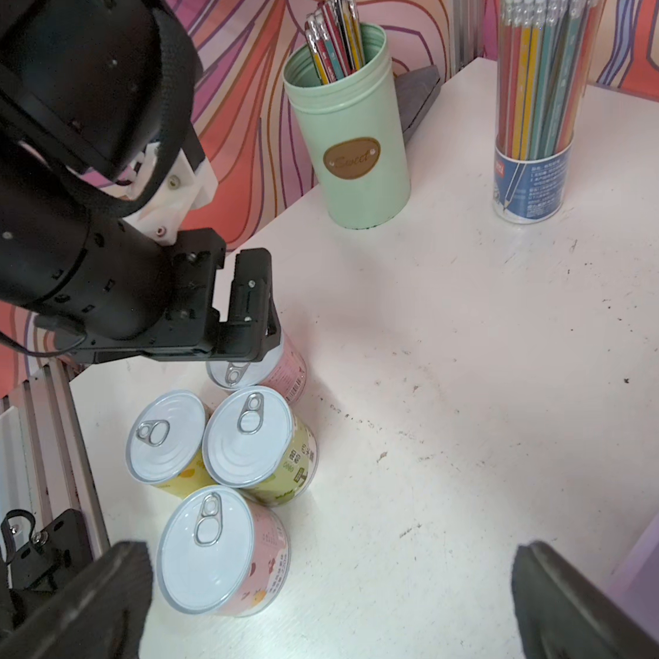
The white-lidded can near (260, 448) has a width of 72 millimeters.
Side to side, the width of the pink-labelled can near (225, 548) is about 91 millimeters.
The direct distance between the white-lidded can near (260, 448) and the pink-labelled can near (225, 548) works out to 65 millimeters.
